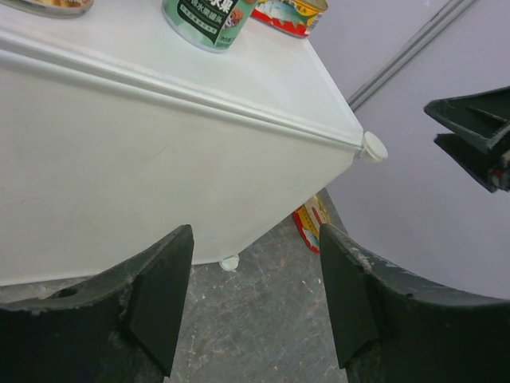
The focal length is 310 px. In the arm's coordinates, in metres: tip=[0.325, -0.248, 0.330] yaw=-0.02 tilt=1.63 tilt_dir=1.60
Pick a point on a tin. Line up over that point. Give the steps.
Tin: at (292, 16)
Going straight down, the gripper lands at: (242, 241)
Offset right in the picture ~ 0.035 m
Offset up in the picture ~ 0.318 m
Picture right, in the arm's axes = (cos(yaw), sin(yaw)) = (cos(-0.02), sin(-0.02)) = (1.000, -0.020)
Picture up, in the arm's axes = (-sin(yaw), cos(yaw)) = (0.020, 1.000)
Move = offset right * picture right + offset up * picture up = 0.035 * (1.000, -0.020) + 0.318 * (0.020, 1.000) = (0.041, 0.317) m
Goal = tip + move = (0.325, -0.248) + (0.041, 0.317) = (0.366, 0.069) m
Distance to move = sqrt(0.041**2 + 0.317**2) = 0.320 m
Already lined up (within 0.02 m)? 0.320 >= 0.02, so no
